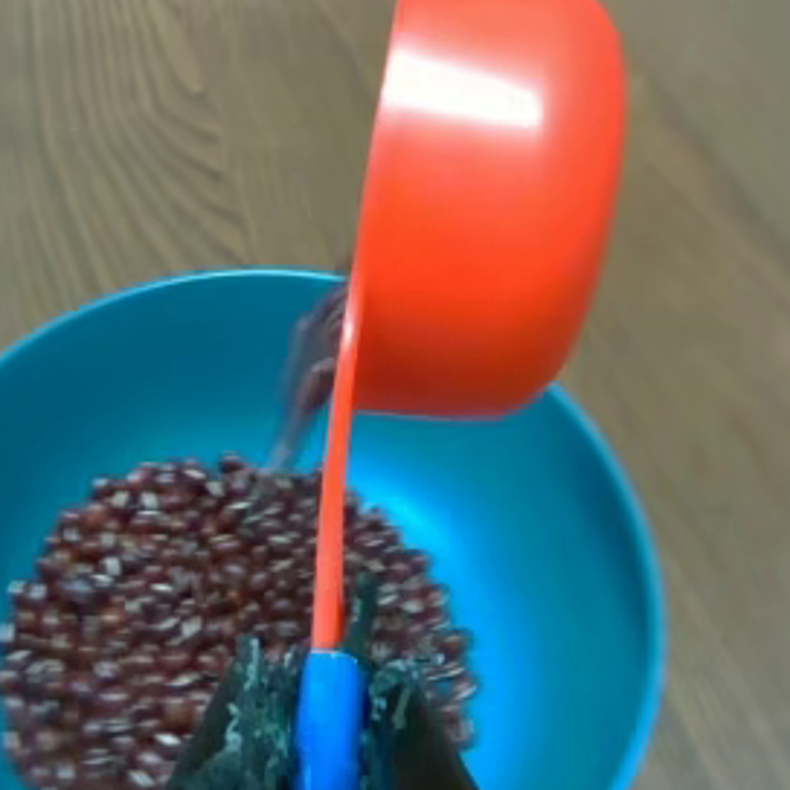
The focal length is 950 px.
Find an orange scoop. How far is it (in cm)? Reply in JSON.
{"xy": [495, 140], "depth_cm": 10.0}
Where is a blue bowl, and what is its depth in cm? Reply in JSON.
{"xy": [140, 381], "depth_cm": 26.1}
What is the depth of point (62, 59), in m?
0.487
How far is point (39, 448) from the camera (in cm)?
24.8
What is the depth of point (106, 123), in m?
0.457
